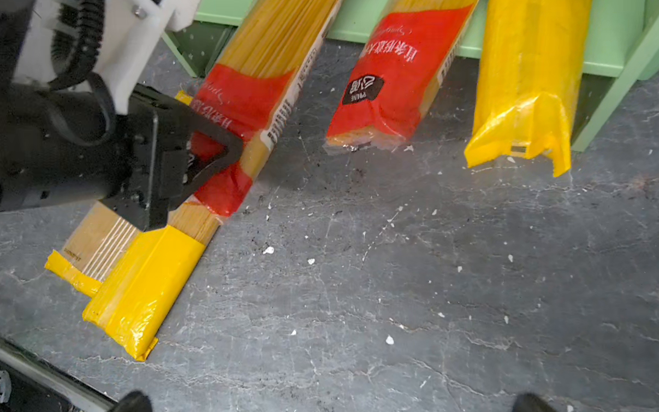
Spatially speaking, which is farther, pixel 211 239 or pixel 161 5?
pixel 211 239

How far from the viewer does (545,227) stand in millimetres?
367

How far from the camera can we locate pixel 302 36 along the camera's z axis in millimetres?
299

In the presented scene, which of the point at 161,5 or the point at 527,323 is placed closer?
the point at 161,5

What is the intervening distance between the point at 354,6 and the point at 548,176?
0.260 meters

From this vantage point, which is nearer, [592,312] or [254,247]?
[592,312]

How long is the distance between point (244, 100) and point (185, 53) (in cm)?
26.6

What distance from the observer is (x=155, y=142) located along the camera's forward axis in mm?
192

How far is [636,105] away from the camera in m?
0.393

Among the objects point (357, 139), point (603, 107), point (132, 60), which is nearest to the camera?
point (132, 60)

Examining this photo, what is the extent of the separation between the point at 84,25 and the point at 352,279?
0.297 m

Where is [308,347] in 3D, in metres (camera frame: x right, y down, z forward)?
(-0.022, 0.132, 0.373)

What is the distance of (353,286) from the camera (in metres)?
0.385

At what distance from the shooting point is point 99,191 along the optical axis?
0.656ft

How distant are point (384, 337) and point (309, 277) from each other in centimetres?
9.7

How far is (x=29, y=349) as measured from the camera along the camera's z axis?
44.1 centimetres

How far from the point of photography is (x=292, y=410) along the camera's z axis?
35.6 cm

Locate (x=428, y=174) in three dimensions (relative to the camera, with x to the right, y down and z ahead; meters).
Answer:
(0.112, -0.034, 0.414)

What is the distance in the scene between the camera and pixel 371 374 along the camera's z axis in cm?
35.2

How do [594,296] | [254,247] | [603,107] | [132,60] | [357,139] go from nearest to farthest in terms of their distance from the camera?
1. [132,60]
2. [357,139]
3. [603,107]
4. [594,296]
5. [254,247]

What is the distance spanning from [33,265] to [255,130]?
0.399 m

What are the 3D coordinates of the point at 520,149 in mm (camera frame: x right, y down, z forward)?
(142, -39, 269)

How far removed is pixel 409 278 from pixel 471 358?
0.288 feet
